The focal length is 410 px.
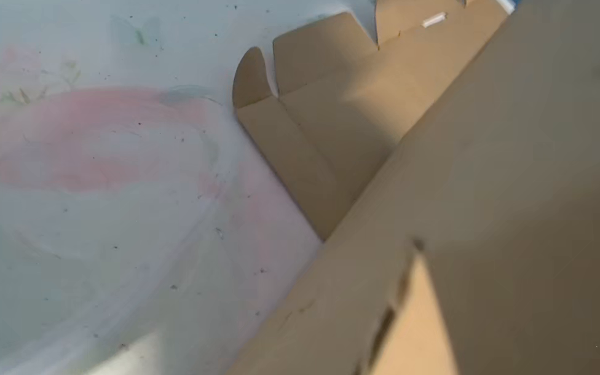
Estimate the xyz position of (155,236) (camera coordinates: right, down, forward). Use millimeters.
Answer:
(-93, 30, 253)

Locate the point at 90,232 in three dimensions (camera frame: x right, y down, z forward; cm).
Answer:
(-12.8, 2.6, 23.3)

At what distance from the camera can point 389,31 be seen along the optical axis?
18.74 inches

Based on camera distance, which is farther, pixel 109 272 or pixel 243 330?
pixel 243 330

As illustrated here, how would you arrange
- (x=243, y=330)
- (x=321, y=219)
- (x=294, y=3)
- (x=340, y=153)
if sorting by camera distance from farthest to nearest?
(x=294, y=3) → (x=340, y=153) → (x=321, y=219) → (x=243, y=330)

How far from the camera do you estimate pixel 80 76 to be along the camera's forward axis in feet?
0.90

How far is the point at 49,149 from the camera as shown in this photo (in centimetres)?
24.1

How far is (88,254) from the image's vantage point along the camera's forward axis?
22.8 cm

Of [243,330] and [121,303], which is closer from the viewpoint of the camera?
[121,303]

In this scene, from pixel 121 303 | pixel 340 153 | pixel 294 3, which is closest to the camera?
pixel 121 303

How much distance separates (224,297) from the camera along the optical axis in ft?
0.85

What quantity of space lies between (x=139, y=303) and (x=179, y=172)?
0.09m

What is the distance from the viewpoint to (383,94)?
1.401 ft

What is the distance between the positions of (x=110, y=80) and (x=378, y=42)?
0.29 m

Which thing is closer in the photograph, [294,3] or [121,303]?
[121,303]

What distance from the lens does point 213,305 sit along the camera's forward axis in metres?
0.25

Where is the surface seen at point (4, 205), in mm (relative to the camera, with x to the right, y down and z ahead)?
(-173, 10, 214)

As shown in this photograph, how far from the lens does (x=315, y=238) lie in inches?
12.35

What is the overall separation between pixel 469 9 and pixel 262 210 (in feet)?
1.48

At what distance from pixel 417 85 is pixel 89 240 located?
36.0cm

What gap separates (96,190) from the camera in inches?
9.65

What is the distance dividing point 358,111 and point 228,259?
194 millimetres

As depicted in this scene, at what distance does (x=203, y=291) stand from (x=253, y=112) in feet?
0.47
